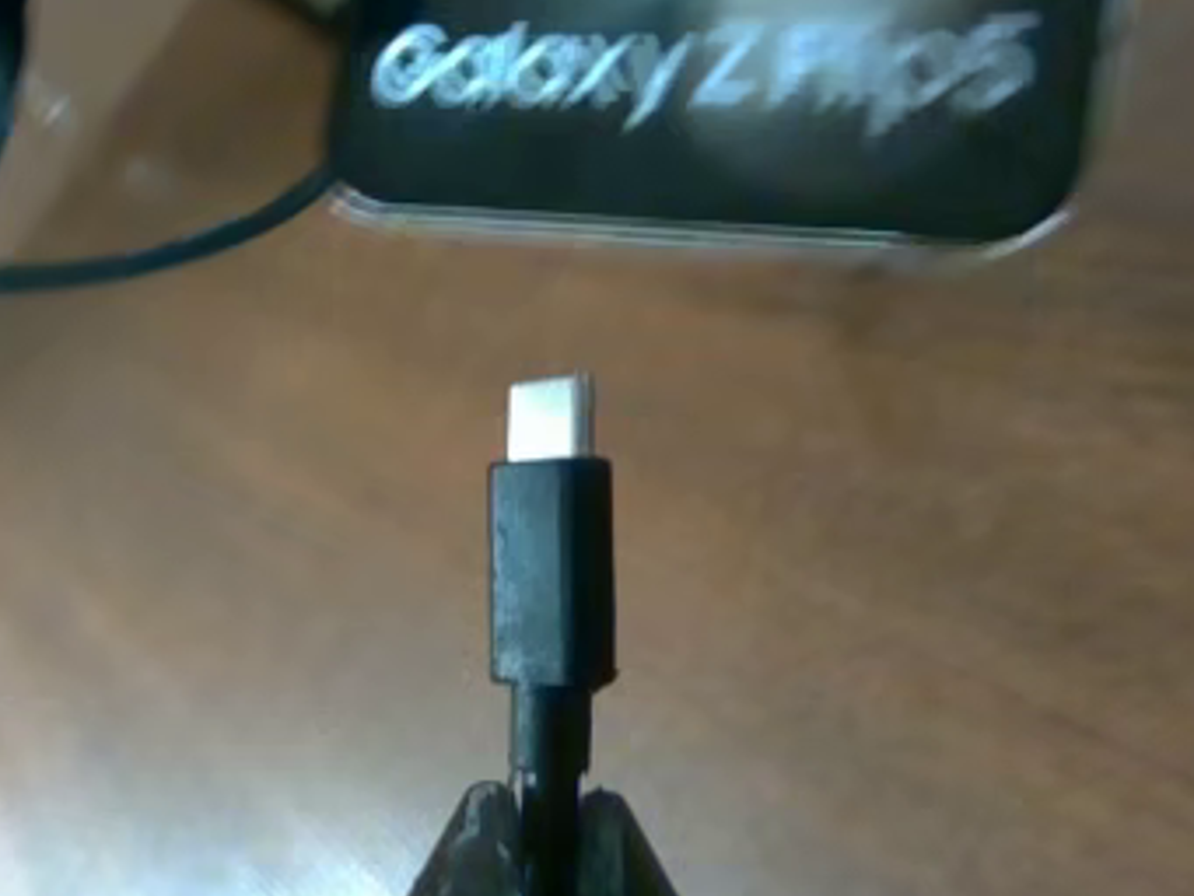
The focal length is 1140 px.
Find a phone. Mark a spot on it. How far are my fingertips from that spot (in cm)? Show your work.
Where the fingertips would meet: at (561, 844), depth ≈ 9.5 cm
Phone: at (740, 15), depth ≈ 9.6 cm
Ahead = object depth - fingertip depth = 9.6 - 9.5 = 0.1 cm
Right of the fingertips ≈ 1.5 cm
Down from the fingertips ≈ -7.0 cm
Total distance = sqrt(ahead^2 + right^2 + down^2) = sqrt(0.1^2 + 1.5^2 + (-7.0)^2) = 7.2 cm
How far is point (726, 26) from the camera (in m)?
0.096
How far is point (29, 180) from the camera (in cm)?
67.7
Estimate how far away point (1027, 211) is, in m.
0.085
